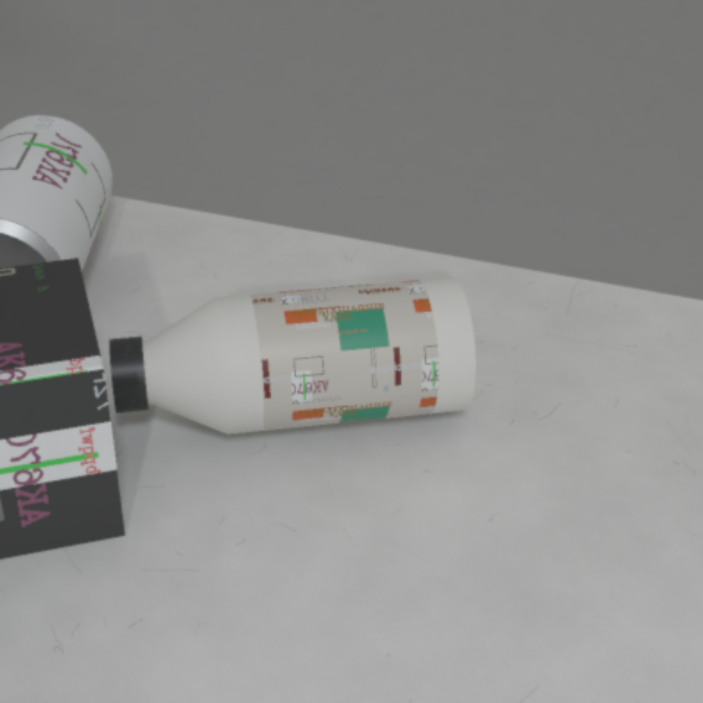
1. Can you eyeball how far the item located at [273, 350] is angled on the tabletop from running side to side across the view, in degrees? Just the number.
11
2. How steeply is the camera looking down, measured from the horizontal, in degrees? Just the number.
34
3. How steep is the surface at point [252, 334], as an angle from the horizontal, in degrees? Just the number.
32
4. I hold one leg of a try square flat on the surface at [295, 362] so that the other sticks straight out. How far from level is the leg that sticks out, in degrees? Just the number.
31
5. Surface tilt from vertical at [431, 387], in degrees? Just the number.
2
